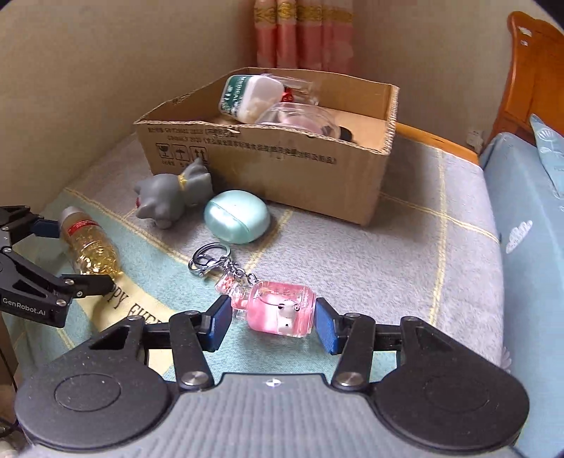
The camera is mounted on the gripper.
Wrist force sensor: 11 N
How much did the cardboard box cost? The photo can't show that.
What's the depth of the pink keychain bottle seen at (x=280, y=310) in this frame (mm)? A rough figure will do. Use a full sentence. Relative to the camera, the pink keychain bottle seen at (x=280, y=310) sits at a depth of 129 mm.
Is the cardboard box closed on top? No, it's open.
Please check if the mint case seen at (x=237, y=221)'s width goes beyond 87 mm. No.
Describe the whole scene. A cardboard box holding several containers sits on a cloth-covered surface, with a grey toy and a smooth, rounded mint-coloured object in front of it. Black gripper fingers reach in from the bottom around a small pink item with a metal key ring, while another black gripper on the left is by a bottle with amber contents. A blue-covered bed with a wooden headboard is partly visible on the right.
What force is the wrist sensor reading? The wrist force sensor reads 11 N.
